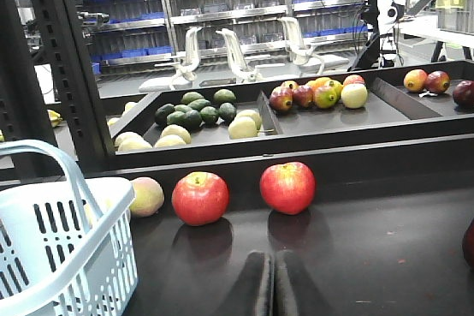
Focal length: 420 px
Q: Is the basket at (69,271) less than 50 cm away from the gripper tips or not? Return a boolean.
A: true
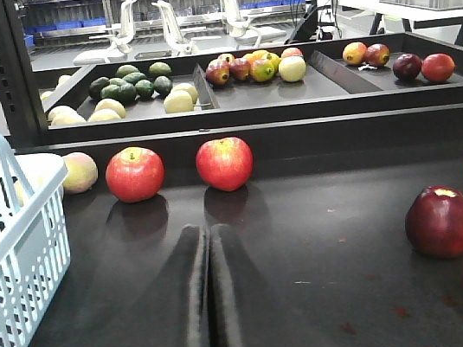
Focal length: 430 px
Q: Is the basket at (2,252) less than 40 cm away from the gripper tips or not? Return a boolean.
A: true
